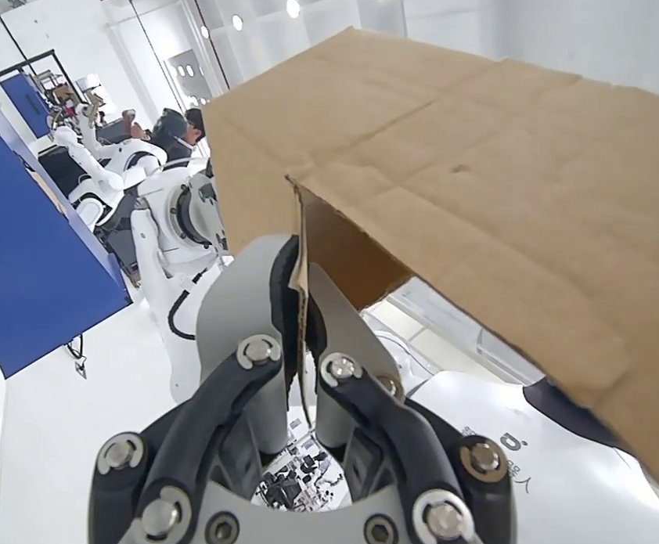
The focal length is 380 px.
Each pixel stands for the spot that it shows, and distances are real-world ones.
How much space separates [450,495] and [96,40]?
332.51 inches

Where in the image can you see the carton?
[516, 185]

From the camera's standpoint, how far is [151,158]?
6.965 feet

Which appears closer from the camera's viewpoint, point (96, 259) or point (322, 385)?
point (322, 385)

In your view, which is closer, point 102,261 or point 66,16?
point 102,261

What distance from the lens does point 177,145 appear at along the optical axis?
2.294m

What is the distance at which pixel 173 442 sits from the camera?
6.8 centimetres

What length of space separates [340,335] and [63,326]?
48.97 inches

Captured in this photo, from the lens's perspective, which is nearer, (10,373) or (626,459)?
(626,459)

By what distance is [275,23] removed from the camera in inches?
254.02

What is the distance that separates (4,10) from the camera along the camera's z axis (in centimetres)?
513.4

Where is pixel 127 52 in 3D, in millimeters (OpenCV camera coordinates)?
(-3713, -4077, 6475)

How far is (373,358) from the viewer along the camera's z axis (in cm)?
9.4

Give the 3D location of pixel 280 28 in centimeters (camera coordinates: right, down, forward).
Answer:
(-85.4, -430.4, 644.6)

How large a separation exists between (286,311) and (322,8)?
22.748 feet

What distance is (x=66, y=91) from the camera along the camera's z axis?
143.79 inches

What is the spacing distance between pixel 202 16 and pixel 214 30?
35.0 cm

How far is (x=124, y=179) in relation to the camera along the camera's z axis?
6.852ft
